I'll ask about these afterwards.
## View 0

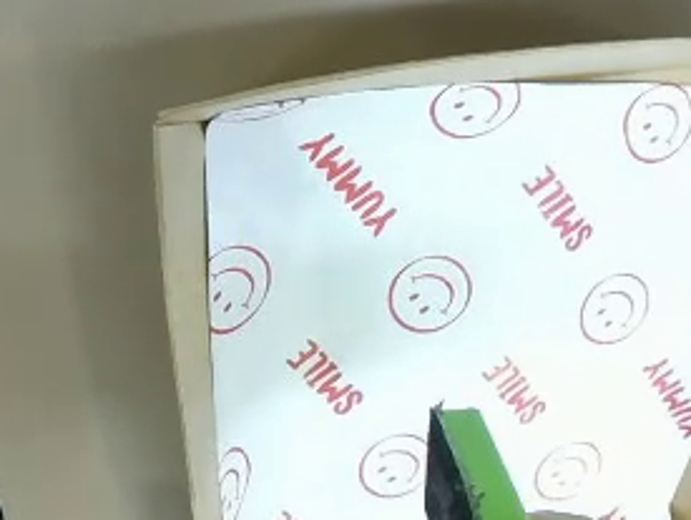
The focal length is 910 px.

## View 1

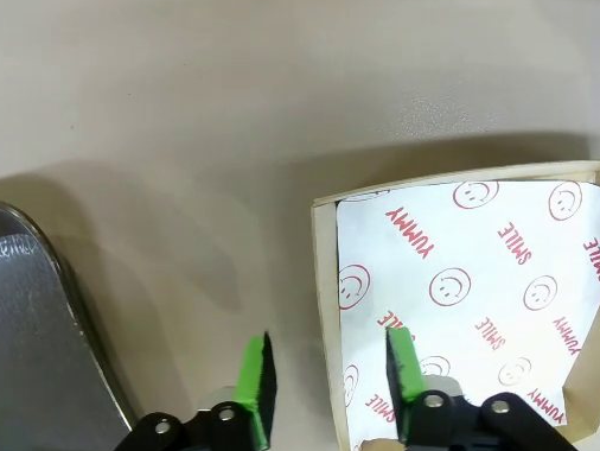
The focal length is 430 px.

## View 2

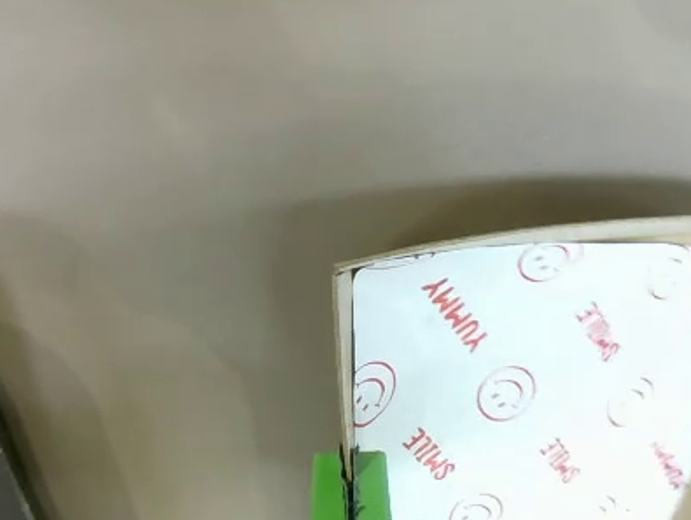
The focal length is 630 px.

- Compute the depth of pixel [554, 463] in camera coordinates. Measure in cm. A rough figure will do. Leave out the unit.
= 18
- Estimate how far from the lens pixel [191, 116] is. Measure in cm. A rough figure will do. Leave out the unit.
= 16
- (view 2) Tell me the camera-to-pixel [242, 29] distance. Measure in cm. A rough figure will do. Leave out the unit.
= 15
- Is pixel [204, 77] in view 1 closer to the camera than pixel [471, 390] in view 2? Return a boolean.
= true
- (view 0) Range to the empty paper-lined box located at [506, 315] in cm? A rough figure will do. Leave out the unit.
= 20
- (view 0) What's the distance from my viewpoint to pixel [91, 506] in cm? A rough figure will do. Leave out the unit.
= 20
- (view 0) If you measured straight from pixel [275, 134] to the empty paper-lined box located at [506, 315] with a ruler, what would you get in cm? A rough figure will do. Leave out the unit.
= 7
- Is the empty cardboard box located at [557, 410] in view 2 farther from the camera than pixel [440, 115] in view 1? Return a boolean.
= true
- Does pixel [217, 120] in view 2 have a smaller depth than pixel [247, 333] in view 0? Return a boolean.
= true
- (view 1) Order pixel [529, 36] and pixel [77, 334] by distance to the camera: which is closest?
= pixel [529, 36]
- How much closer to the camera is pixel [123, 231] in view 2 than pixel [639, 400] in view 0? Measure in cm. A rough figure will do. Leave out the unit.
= 5
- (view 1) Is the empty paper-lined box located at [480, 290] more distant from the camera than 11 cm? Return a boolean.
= true
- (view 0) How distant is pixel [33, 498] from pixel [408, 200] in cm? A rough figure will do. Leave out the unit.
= 11
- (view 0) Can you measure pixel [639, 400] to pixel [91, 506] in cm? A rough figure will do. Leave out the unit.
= 13
